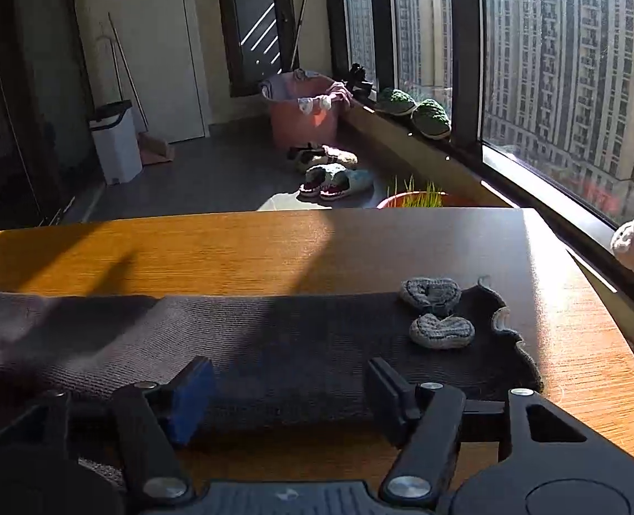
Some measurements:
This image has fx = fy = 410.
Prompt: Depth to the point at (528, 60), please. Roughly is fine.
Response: About 1.0 m.

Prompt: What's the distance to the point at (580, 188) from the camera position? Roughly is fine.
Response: 1.0 m, roughly.

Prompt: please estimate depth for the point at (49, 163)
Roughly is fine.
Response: 1.5 m.

